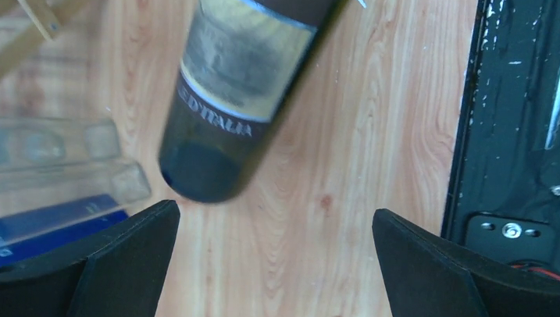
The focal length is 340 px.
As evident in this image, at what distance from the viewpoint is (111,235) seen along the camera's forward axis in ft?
0.328

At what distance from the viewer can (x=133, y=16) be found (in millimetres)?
412

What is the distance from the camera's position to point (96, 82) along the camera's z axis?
438 mm

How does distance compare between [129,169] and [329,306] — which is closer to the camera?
[329,306]

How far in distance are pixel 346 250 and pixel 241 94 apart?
0.240m

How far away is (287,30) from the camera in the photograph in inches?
6.36

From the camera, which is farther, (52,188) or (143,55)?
(143,55)

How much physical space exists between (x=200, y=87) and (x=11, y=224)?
0.271 meters

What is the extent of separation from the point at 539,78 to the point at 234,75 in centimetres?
27.6

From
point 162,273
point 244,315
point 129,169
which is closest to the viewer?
point 162,273

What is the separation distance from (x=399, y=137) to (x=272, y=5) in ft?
0.730

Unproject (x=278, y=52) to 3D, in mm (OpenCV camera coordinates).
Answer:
(-1, -52, 169)

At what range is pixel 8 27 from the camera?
0.352 meters

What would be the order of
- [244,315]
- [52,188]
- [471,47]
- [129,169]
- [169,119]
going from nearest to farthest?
1. [169,119]
2. [471,47]
3. [52,188]
4. [244,315]
5. [129,169]

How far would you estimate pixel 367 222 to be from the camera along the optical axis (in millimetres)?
351

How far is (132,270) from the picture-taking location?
0.341 feet

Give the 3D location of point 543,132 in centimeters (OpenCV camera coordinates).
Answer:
(23.1, -2.3, 29.5)

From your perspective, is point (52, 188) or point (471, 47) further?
point (52, 188)

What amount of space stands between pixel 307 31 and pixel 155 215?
0.109 meters

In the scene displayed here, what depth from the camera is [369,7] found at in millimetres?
331

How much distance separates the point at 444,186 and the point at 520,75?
0.117 meters

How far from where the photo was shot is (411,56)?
1.064 ft

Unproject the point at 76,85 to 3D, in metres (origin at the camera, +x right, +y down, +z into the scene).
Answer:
(-0.272, -0.098, 0.448)
